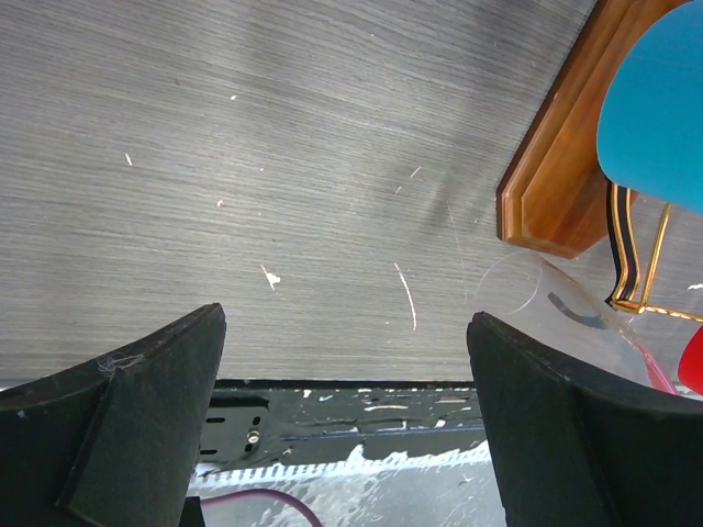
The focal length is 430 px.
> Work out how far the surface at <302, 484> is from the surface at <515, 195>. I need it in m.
Best guess: 0.36 m.
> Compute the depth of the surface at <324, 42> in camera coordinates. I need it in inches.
The surface at <324, 42> sits about 10 in away.
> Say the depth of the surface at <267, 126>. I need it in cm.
Somewhere near 26 cm.
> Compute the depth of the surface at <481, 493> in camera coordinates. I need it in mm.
It's roughly 595 mm from the lens.
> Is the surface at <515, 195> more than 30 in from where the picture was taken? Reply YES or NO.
NO
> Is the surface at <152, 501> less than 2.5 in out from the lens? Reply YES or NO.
NO
